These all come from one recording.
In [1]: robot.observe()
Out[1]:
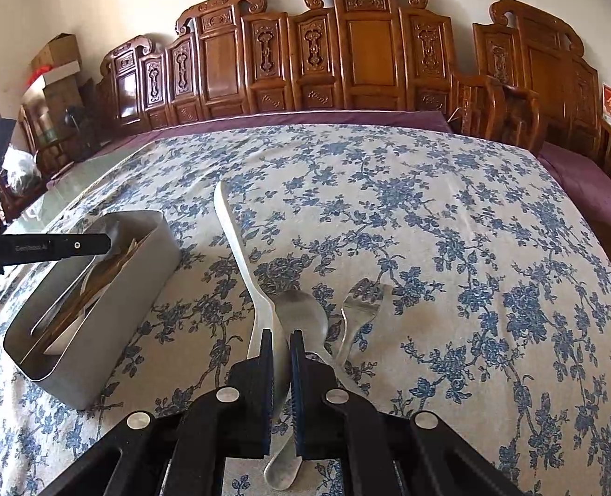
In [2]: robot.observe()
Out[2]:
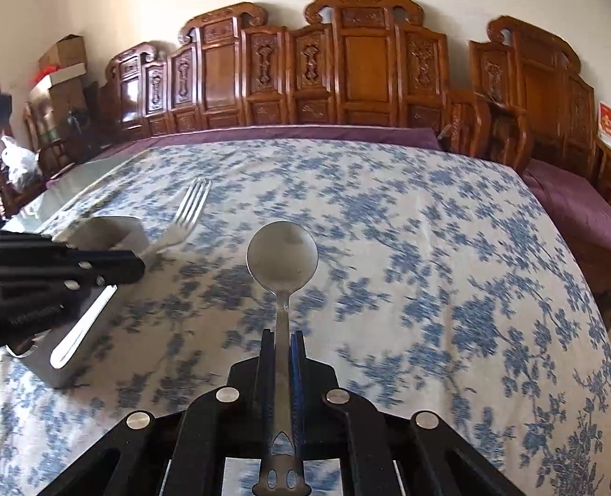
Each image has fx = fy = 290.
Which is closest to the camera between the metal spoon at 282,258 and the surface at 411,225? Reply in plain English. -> Pretty sure it's the metal spoon at 282,258.
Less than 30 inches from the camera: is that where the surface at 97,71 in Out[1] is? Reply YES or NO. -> NO
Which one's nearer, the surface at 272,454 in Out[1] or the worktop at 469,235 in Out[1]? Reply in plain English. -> The surface at 272,454 in Out[1] is closest.
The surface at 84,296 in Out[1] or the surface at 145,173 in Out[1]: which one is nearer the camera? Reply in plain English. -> I'd say the surface at 84,296 in Out[1].
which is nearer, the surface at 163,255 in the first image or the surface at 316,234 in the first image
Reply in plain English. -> The surface at 163,255 in the first image is the nearer one.
